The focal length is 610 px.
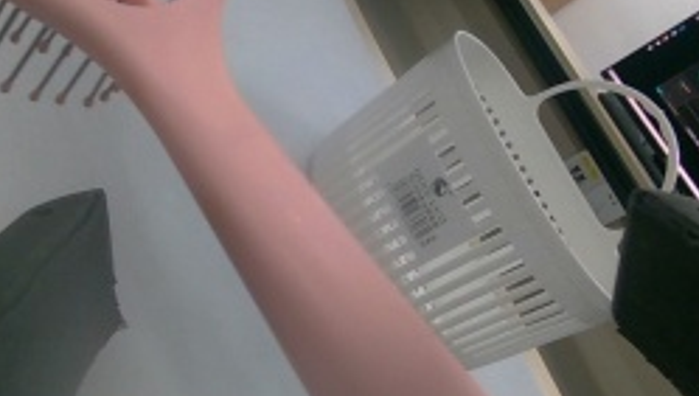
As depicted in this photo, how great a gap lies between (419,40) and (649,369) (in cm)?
97.0

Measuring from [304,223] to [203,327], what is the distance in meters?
0.13

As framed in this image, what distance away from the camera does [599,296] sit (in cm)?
26.3

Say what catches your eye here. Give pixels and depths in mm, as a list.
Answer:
- handle [335, 307]: 98 mm

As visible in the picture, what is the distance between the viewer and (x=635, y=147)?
159.7 centimetres

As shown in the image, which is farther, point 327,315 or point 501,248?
point 501,248

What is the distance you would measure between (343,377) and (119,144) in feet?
0.52

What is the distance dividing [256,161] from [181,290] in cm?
12.6

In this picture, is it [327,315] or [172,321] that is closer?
[327,315]

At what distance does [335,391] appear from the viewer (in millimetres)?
98

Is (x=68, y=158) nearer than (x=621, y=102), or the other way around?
(x=68, y=158)

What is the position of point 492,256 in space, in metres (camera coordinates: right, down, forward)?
(0.059, 0.024, 0.260)

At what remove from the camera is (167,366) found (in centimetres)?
19.1

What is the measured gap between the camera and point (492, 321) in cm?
27.8

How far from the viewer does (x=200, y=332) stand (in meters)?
0.21

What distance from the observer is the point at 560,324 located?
0.921 feet

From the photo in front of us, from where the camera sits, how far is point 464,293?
0.892 ft

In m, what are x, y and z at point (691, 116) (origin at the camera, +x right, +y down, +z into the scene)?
(0.911, -0.219, 1.676)
